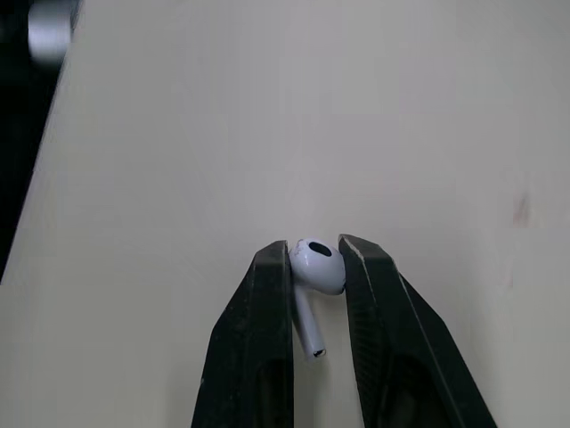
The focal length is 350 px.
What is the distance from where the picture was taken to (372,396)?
0.07 metres

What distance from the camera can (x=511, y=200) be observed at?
0.12 meters

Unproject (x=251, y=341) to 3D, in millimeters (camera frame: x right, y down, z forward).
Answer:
(-6, 23, 62)

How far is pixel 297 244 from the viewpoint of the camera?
91 mm

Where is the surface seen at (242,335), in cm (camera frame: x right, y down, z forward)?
(-0.8, 2.3, 6.5)

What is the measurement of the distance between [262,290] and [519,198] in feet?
0.32

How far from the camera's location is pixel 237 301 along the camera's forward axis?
0.07 meters

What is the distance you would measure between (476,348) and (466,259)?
2.7 centimetres

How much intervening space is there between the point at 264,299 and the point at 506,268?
0.08 metres

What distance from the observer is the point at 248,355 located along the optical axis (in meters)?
0.06

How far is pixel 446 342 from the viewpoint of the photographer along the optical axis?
0.203ft

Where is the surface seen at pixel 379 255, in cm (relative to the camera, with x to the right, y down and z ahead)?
(2.1, 0.9, 7.9)

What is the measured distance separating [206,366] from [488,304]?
89 millimetres

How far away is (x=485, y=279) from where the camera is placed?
10.9 centimetres

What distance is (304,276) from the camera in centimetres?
8.7

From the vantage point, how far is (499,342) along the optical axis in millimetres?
103

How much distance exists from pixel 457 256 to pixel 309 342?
0.189 ft
